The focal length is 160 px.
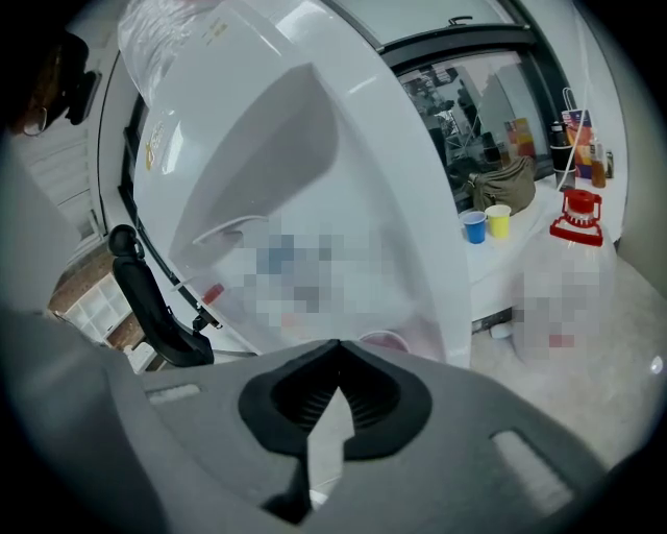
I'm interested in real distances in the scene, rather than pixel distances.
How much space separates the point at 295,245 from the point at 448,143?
36.91 inches

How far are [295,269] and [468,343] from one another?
6.98 inches

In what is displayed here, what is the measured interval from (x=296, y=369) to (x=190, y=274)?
20.8 centimetres

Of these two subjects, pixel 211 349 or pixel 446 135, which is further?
pixel 211 349

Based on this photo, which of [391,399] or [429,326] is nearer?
[391,399]

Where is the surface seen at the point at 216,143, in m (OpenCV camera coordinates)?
(-0.067, -0.067, 0.062)

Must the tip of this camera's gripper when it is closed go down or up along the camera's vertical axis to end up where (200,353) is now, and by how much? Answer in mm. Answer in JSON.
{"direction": "down", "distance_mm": 411}

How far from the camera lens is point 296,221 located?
11.7 centimetres

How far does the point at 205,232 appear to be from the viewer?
0.415 ft

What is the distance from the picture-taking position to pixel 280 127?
6.7 centimetres

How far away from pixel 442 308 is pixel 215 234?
20.8 cm

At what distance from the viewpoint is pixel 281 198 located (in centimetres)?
10.8

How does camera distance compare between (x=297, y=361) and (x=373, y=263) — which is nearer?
(x=297, y=361)

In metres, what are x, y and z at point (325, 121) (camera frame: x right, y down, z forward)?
(-0.005, -0.073, 0.065)

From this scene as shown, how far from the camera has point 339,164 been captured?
8.3 centimetres

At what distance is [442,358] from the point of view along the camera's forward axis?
139 mm

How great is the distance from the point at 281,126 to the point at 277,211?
61 millimetres

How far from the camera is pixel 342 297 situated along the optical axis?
14.9 cm

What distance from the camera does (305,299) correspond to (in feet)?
0.537

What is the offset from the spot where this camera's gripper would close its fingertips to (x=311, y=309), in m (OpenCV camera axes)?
(-0.021, -0.003, 0.064)

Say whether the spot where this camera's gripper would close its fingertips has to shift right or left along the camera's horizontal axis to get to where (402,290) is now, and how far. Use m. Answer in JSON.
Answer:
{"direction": "right", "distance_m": 0.061}

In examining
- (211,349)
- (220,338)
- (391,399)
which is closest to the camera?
(391,399)

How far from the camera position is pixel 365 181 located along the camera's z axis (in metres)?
0.082

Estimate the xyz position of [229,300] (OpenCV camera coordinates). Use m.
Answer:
(-0.149, 0.052, 0.194)

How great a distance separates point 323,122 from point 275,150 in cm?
3.3

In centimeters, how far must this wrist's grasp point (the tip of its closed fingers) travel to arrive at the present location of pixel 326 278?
5.2

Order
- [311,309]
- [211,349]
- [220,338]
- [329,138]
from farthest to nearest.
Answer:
[220,338]
[211,349]
[311,309]
[329,138]
